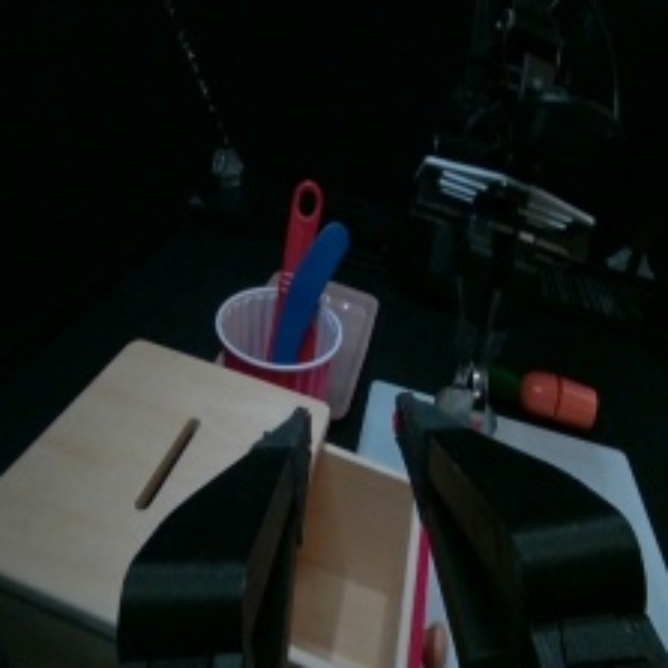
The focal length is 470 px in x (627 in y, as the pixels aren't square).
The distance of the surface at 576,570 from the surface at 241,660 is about 5.2 centimeters.
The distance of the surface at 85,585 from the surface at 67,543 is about 2.3 centimeters.
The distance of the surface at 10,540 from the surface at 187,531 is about 20.0 centimeters.
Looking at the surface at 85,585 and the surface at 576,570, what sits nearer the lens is the surface at 576,570.
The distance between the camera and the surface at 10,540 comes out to 22.5 centimeters.
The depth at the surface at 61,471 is 25.7 centimeters.
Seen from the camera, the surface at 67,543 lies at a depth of 22.8 centimeters.
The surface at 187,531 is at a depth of 8.1 centimeters.
